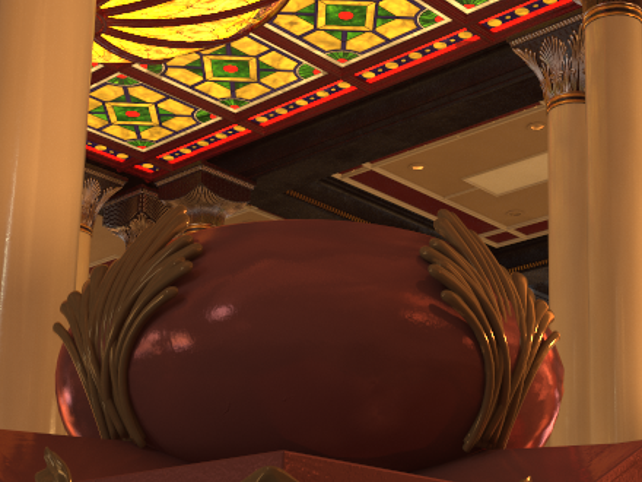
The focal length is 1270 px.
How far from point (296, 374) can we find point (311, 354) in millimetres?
12

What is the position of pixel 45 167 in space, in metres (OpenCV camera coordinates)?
(-0.93, -0.24, 4.42)

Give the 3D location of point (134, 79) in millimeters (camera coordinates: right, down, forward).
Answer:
(-1516, -1280, 10701)

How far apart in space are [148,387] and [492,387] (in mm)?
173

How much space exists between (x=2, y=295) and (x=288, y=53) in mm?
6221

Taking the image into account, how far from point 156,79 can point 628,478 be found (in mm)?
10296

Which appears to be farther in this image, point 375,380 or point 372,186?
point 372,186

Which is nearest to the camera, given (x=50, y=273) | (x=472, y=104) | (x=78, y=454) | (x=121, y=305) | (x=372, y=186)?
(x=78, y=454)

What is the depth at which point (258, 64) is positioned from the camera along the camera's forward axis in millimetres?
10399

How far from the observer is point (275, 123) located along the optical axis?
11371mm

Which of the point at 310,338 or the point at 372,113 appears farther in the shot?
the point at 372,113

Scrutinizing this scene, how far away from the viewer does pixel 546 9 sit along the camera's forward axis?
948 centimetres

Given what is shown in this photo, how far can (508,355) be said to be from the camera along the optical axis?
2.11 feet

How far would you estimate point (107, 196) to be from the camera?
11.8 metres

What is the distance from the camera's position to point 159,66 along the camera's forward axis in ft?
34.4

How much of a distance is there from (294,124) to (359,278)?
35.4ft

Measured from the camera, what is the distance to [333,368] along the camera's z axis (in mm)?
610

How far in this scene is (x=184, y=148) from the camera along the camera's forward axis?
11.9 meters

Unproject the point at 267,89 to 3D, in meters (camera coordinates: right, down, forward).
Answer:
(-0.44, -1.22, 10.80)

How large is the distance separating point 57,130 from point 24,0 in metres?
0.49

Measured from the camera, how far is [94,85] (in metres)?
10.8

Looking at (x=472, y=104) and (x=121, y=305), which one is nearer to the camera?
(x=121, y=305)

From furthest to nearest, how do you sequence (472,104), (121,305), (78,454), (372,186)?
(372,186)
(472,104)
(121,305)
(78,454)
